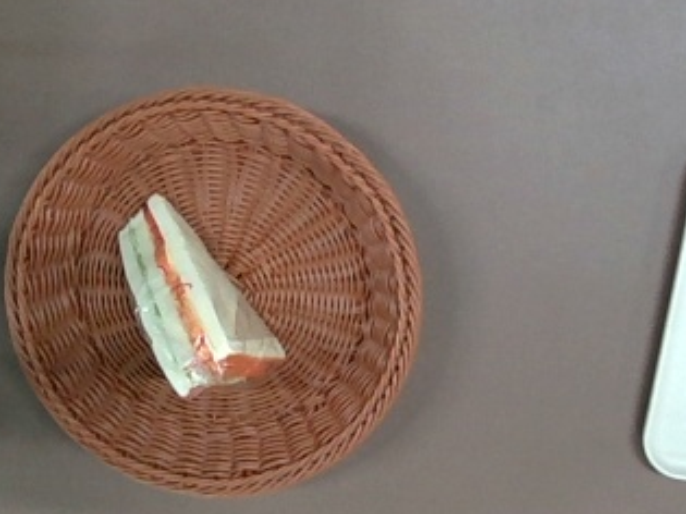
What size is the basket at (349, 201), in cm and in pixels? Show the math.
True size ≈ 29.2 cm
Edges: (5, 291), (421, 291)
Size in pixels = 421 - 5 = 416 px
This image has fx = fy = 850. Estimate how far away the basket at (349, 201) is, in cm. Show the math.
Depth = focal length · true size / size in pixels = 850 · 29.2 / 416 = 59.7 cm
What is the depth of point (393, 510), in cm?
67.9
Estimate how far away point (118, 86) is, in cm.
62.0
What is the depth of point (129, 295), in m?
0.64
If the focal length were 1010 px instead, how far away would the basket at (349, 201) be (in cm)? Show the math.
Depth = focal length · true size / size in pixels = 1010 · 29.2 / 416 = 70.9 cm
